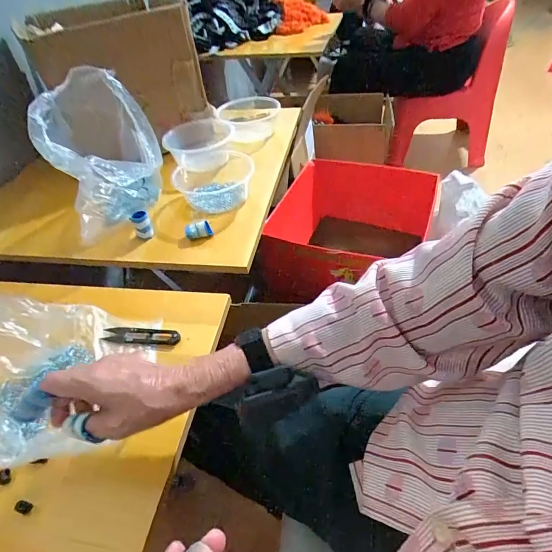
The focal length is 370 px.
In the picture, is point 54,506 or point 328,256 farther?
point 328,256

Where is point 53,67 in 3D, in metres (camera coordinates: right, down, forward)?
(-0.387, -0.362, 0.669)

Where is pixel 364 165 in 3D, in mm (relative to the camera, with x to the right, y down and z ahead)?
(246, -303, 1031)

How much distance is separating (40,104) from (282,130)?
1.668ft

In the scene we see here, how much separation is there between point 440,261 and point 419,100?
133.2cm

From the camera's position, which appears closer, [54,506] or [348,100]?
[54,506]

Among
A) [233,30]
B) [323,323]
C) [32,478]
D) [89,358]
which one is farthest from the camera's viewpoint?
[233,30]

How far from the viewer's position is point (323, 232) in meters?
1.121

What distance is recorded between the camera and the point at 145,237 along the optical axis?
0.621 metres

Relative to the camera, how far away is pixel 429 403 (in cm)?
32.7

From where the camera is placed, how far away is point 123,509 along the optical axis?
343 mm

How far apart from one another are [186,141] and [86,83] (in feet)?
0.697

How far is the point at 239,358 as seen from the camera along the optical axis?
1.057 ft

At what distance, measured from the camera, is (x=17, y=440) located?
376 mm

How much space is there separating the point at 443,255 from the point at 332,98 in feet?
4.123

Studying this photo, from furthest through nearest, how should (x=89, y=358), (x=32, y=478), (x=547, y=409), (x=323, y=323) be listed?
(x=89, y=358) → (x=32, y=478) → (x=323, y=323) → (x=547, y=409)

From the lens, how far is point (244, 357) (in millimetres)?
323

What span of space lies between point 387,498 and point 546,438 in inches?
4.93

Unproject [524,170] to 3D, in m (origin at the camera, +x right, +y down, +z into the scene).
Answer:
(1.302, -0.551, 1.929)

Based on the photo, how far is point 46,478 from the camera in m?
0.364

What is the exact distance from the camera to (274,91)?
1.895 meters

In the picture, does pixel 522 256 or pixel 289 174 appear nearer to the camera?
pixel 522 256

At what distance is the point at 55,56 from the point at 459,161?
1.651 meters
